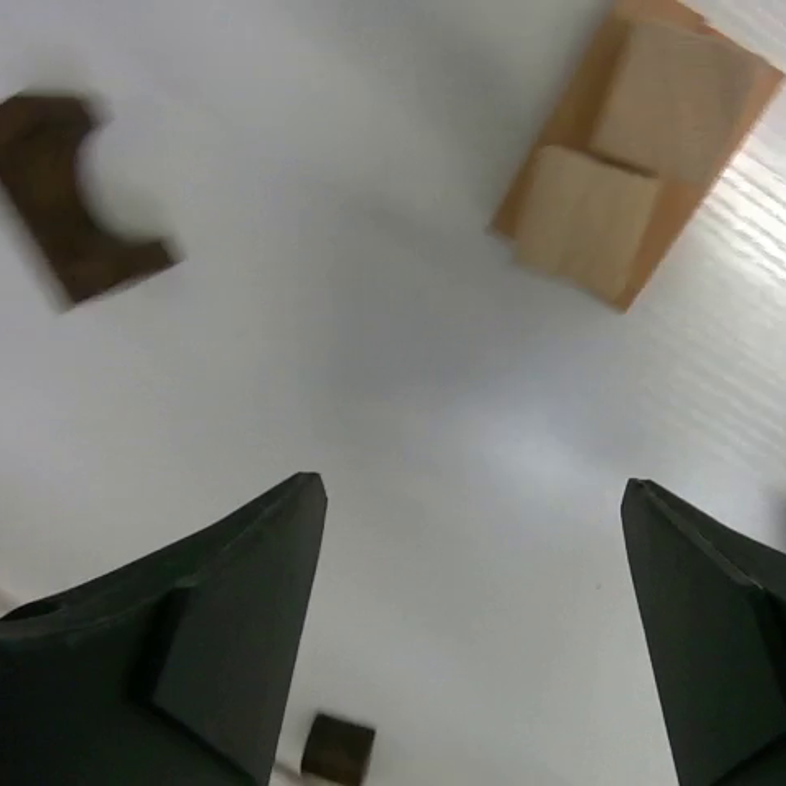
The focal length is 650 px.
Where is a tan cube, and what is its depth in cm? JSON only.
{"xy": [670, 118], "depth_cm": 15.3}
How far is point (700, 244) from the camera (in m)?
0.192
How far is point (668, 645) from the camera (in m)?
0.114
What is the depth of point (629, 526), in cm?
14.3
